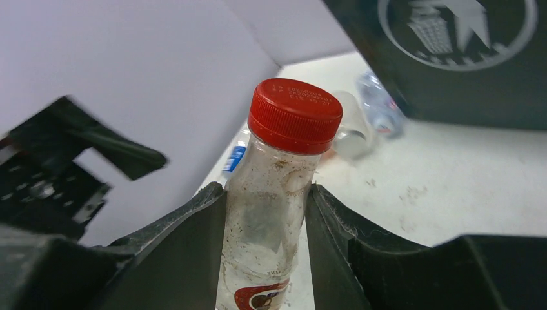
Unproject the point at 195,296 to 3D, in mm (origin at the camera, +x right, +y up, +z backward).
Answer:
(-24, -45, -87)

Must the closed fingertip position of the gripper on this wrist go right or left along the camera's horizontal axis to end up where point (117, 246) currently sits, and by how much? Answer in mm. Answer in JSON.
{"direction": "left", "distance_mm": 35}

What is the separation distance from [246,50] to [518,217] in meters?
0.81

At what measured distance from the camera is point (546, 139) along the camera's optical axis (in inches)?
12.88

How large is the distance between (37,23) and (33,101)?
0.555ft

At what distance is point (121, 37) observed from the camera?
701 millimetres

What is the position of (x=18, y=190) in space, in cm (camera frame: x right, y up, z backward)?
(-21.2, -3.0, -23.2)

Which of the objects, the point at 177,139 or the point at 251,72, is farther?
the point at 251,72

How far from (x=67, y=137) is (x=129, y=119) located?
52.1 centimetres

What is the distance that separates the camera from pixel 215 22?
0.84 meters

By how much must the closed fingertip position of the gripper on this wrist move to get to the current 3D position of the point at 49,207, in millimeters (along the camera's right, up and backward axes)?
(-191, -28, -93)

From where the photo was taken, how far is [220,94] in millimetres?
878

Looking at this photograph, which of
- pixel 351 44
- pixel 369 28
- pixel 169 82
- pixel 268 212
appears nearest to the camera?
pixel 268 212

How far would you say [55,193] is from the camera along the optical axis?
0.25m

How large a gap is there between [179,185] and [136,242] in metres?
0.81

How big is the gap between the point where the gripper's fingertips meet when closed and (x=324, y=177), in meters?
0.39

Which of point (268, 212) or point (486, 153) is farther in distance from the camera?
point (486, 153)

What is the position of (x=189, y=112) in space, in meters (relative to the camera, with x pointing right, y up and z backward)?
(-0.241, 0.124, -0.828)

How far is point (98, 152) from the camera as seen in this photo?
10.40 inches

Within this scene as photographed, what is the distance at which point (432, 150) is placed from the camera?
41.3 cm

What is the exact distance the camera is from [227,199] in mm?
138

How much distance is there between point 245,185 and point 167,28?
30.56 inches

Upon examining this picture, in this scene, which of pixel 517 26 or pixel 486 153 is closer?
pixel 517 26

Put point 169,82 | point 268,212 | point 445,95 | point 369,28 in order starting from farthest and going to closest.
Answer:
1. point 169,82
2. point 445,95
3. point 369,28
4. point 268,212

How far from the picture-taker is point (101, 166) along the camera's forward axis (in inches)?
28.05

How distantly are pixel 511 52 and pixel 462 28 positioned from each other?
0.05 meters

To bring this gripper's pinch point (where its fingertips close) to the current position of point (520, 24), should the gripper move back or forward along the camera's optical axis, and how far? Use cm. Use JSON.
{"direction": "forward", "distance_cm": 8.3}
